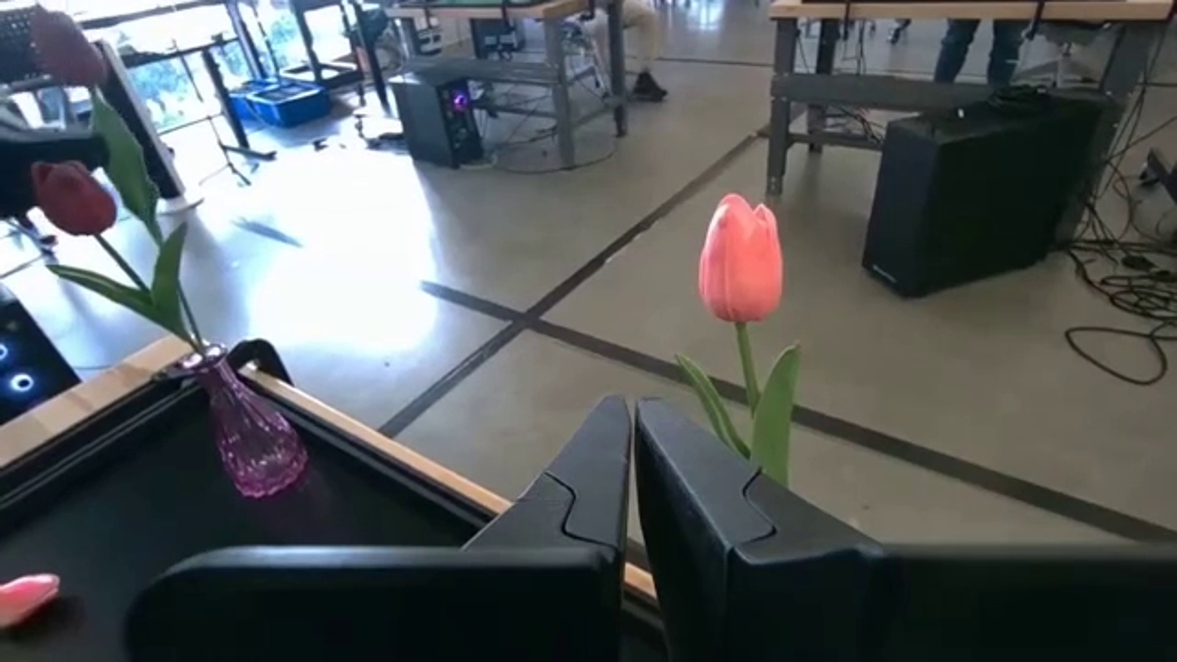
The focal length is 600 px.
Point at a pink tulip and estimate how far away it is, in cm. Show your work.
Location: (742, 265)
Opposite edges: (741, 195), (741, 320)
Apparent span = 320 - 195 = 125 px
True span ~ 4.8 cm
Depth = focal length * true span / apparent span = 600 * 4.8 / 125 = 23.0 cm
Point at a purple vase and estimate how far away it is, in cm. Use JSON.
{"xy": [260, 444], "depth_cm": 54.2}
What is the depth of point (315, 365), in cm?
212.4
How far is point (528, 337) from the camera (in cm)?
211.8
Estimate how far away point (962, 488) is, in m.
1.439
